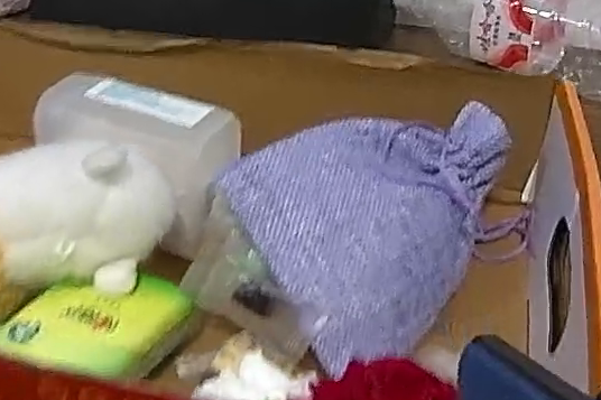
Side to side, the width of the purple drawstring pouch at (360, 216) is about 82 millimeters.
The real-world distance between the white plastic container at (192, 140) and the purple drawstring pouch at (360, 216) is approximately 75 millimeters.
